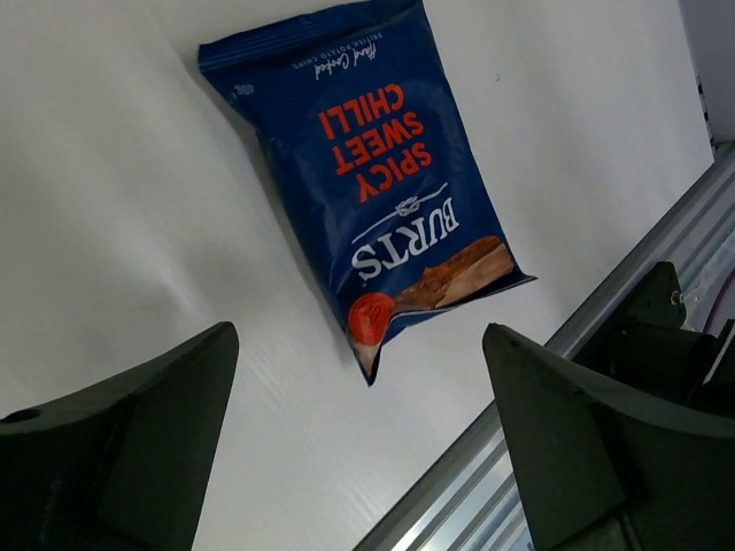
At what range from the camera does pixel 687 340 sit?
322 mm

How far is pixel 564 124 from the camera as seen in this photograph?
331 mm

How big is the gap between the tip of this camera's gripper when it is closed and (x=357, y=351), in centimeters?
8.7

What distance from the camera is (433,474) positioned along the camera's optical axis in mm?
295

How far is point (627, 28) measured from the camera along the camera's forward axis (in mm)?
362

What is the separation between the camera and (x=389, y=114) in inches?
8.96

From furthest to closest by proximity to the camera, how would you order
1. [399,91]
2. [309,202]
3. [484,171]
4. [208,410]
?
[484,171]
[399,91]
[309,202]
[208,410]

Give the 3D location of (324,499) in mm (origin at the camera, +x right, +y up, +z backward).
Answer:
(-26, -126, -254)

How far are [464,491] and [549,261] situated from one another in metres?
0.18

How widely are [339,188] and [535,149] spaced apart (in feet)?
0.58

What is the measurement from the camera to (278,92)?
19.8 centimetres

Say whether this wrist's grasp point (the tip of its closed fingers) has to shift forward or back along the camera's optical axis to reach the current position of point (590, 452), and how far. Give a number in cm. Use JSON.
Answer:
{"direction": "back", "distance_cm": 6.7}

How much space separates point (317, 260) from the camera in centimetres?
22.2

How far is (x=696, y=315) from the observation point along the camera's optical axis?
1.467 ft

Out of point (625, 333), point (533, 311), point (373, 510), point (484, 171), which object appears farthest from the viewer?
point (625, 333)

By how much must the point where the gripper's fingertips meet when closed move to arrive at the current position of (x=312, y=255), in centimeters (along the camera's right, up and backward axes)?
(-2.6, 3.1, -7.3)

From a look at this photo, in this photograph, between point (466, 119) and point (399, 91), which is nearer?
point (399, 91)

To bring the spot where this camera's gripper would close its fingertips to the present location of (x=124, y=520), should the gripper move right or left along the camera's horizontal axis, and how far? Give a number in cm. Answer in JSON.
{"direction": "left", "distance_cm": 4.3}

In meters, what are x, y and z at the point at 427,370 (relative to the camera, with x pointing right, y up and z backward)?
(0.037, -0.057, -0.283)

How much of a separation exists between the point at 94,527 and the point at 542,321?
0.32m

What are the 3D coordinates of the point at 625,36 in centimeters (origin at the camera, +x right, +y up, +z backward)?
(20.9, 19.9, -36.1)

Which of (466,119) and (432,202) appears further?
(466,119)

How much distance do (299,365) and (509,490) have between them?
0.665 feet

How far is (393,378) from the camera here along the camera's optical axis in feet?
0.89

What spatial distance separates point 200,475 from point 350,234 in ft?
0.43

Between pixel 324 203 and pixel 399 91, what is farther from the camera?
pixel 399 91

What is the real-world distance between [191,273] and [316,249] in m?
0.06
